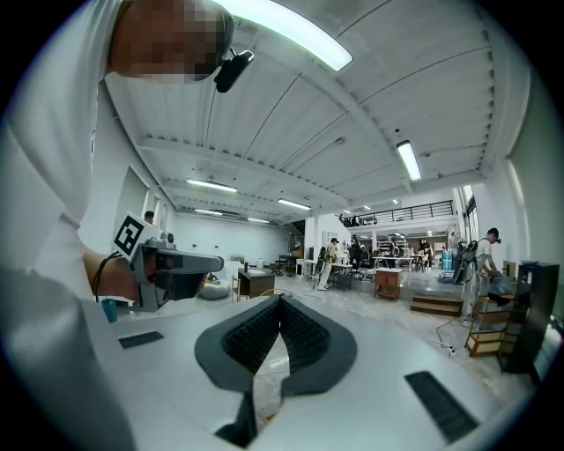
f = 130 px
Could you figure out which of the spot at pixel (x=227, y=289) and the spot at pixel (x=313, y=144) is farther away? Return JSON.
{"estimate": "spot at pixel (x=227, y=289)"}
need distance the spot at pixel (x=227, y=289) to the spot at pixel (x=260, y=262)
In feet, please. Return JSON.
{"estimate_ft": 10.2}
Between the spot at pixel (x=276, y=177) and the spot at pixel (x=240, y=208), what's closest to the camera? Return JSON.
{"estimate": "spot at pixel (x=276, y=177)"}
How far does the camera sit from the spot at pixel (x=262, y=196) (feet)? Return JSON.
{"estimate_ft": 14.5}
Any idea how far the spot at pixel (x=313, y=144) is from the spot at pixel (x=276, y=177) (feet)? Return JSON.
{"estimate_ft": 3.5}
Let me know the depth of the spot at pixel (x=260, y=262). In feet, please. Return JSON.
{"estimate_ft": 19.2}
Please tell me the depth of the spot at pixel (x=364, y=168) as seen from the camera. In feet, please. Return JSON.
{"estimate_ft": 7.8}
